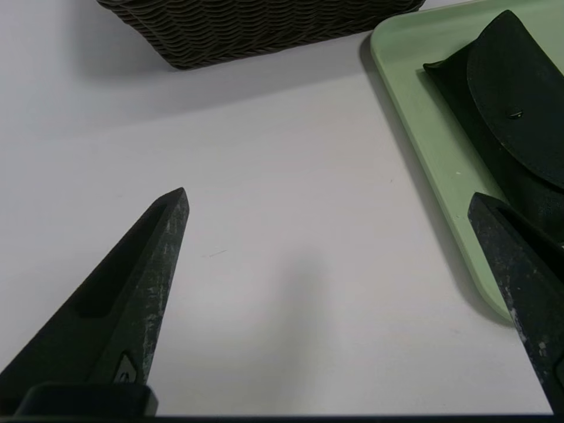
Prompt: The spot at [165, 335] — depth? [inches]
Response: 8.9 inches.

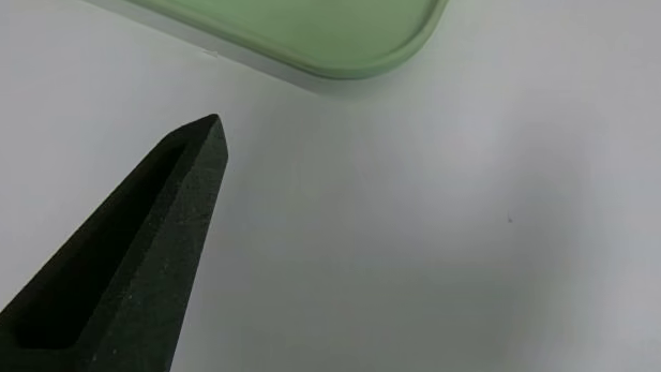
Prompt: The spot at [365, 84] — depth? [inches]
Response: 9.5 inches.

